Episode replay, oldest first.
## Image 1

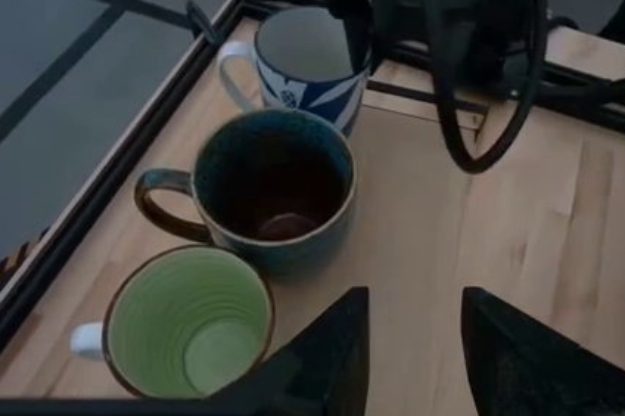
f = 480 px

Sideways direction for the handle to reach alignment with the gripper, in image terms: right.
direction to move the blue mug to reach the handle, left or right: left
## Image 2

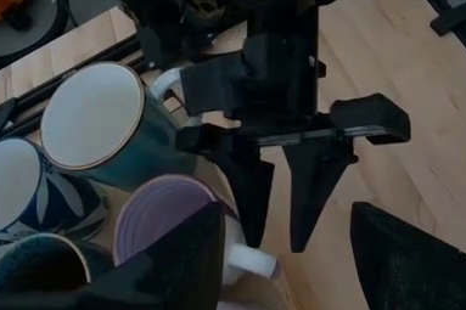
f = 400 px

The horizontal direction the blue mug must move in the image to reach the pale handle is right.
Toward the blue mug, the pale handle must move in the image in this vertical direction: up.
